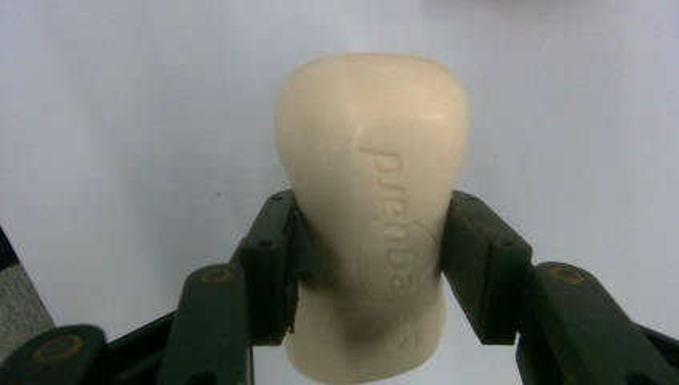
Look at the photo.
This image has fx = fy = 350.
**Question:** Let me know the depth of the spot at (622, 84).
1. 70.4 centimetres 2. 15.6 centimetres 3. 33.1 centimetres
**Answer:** 2.

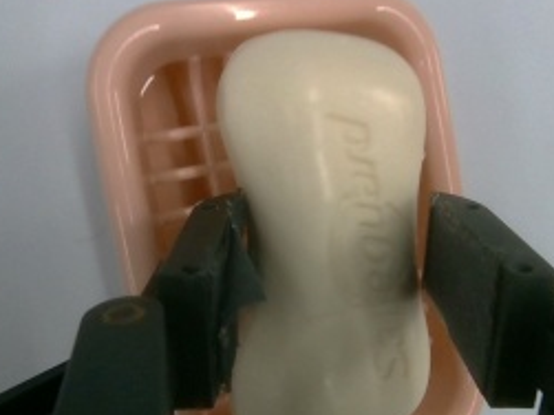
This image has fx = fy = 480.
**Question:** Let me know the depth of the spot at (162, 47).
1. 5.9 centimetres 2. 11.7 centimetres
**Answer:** 2.

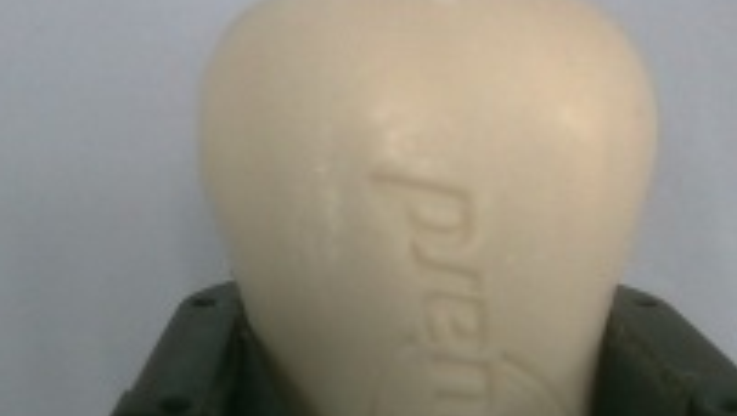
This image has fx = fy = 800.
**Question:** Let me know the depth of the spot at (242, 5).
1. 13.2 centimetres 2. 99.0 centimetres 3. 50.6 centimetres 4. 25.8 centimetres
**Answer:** 1.

